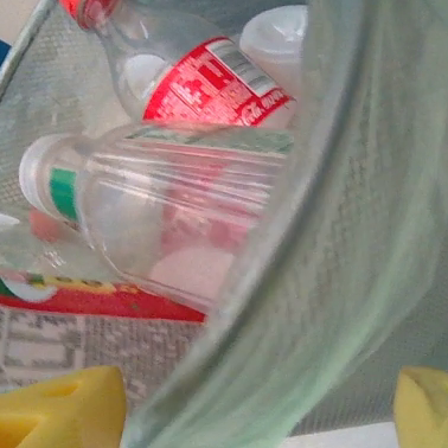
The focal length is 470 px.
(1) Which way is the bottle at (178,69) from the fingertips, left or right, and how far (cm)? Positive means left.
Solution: +3.2
